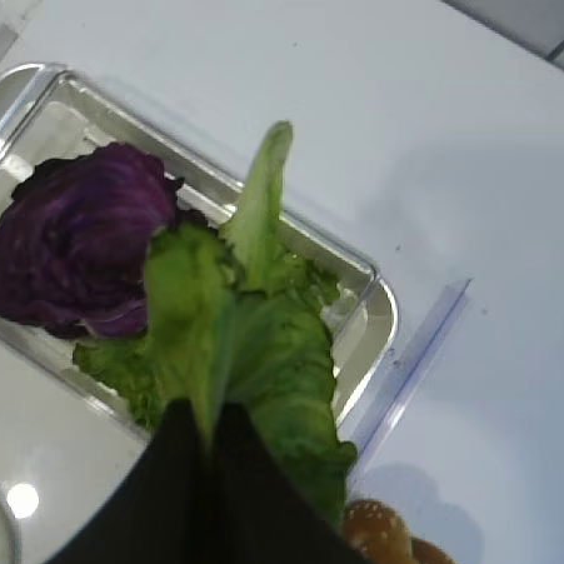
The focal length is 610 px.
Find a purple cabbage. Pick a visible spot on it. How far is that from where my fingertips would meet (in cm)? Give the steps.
Where the fingertips would meet: pixel (207, 450), depth ≈ 11.9 cm
Purple cabbage: pixel (59, 268), depth ≈ 30.5 cm
Forward = object depth − fingertip depth = 30.5 − 11.9 = 18.6 cm
Right of the fingertips ≈ -7.4 cm
Down from the fingertips ≈ -3.9 cm
Straight-line distance = √(forward² + right² + down²) = √(18.6² + (-7.4)² + (-3.9)²) = 20.4 cm
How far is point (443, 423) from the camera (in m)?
0.334
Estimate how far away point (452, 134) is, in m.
0.355
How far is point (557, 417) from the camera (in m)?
0.334
